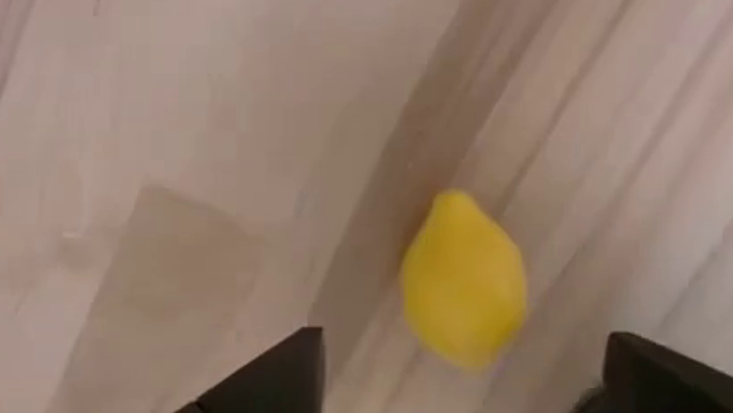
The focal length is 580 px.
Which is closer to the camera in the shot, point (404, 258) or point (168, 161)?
point (168, 161)

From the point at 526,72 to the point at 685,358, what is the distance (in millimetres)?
138

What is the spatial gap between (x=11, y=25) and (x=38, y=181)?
46 millimetres

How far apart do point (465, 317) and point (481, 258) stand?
0.80 inches

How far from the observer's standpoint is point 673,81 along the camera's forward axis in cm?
21.5

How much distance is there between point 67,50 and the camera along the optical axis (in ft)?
0.602

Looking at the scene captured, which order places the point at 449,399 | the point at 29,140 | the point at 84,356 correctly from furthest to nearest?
the point at 449,399 > the point at 84,356 > the point at 29,140

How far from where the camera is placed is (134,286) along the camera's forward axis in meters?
0.206

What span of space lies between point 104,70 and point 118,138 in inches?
0.82

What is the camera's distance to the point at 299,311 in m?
0.217

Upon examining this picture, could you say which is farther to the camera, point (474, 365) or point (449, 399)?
point (449, 399)

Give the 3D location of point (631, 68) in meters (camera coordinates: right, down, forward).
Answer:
(0.098, -0.051, 0.211)

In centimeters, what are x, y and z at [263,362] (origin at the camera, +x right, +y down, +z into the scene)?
(-1.5, 2.4, 8.7)

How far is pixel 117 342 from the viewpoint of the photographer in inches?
8.26

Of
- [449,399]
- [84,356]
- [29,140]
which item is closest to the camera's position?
[29,140]

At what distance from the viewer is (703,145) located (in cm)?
22.4

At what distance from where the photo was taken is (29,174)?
0.191 m

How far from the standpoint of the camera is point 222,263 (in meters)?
0.208

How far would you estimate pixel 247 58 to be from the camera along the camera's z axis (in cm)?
19.2

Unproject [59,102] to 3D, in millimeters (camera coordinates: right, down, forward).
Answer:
(-94, -31, 187)

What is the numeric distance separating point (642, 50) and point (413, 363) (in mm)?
148

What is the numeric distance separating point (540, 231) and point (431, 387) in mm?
78

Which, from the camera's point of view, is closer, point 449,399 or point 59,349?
point 59,349
